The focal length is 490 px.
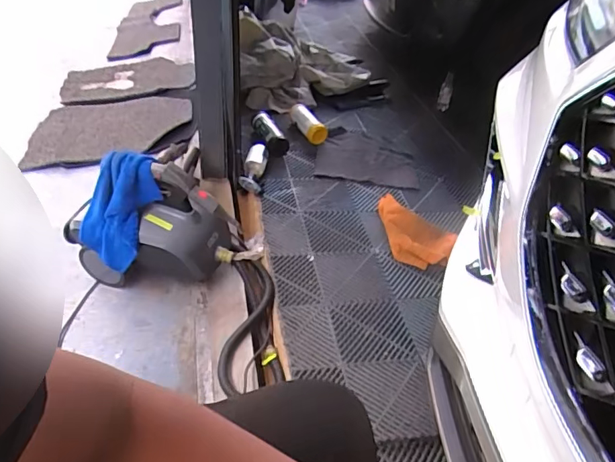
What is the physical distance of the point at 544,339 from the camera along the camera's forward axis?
0.497 meters

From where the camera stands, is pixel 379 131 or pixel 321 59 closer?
pixel 379 131

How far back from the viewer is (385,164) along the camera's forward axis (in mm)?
1896

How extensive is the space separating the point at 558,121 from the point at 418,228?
1.072m

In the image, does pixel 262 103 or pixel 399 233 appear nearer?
pixel 399 233

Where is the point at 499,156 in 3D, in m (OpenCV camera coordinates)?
(0.311, -0.122, 0.793)

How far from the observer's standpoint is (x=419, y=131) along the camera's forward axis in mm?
2064

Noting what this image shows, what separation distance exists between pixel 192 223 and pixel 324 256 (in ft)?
1.374

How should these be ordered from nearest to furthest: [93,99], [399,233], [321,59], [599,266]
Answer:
1. [599,266]
2. [399,233]
3. [93,99]
4. [321,59]

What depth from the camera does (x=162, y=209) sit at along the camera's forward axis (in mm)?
1227

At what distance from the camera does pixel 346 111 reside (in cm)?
217.5

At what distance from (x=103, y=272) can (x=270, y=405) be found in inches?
38.78

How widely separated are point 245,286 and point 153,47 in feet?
5.583

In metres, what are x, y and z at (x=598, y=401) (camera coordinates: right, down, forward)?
(0.260, 0.152, 0.435)

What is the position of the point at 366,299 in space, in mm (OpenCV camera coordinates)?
(161, 187, 1339)

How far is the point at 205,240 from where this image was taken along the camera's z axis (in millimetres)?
1261

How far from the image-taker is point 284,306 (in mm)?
1302

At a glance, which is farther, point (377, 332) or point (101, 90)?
point (101, 90)

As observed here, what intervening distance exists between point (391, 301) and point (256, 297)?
37.3 cm

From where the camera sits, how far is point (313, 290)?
1351 mm

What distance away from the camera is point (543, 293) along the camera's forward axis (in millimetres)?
510

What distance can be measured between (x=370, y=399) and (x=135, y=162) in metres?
0.782

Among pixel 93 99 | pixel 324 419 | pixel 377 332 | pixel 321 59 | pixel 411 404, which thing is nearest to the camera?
pixel 324 419
